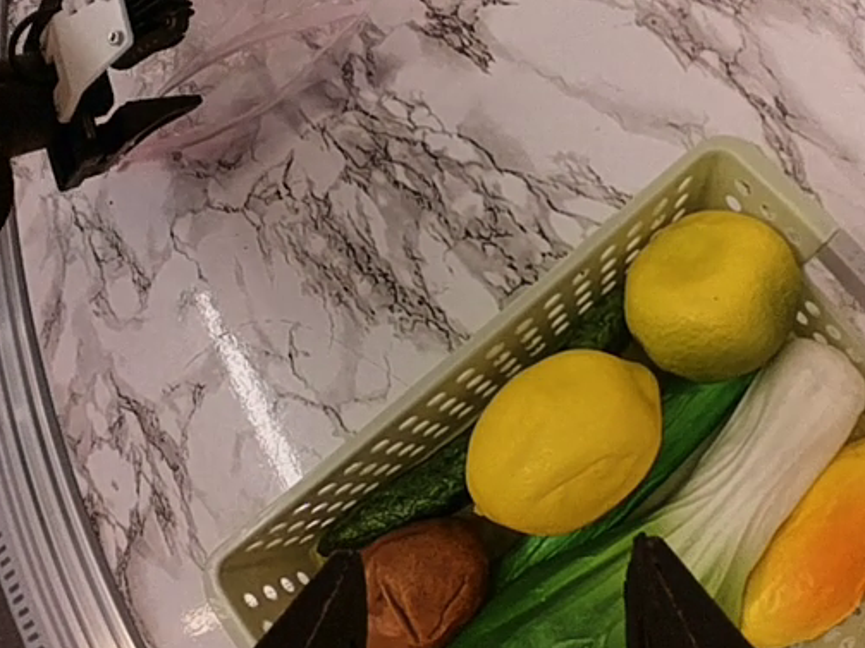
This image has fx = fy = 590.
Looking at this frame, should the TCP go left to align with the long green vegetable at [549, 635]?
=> no
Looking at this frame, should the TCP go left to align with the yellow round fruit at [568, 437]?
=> no
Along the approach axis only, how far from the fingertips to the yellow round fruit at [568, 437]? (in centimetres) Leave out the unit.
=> 9.7
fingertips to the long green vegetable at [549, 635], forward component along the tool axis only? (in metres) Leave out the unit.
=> 0.058
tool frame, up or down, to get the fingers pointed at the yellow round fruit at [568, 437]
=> down
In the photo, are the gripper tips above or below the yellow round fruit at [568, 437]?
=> below
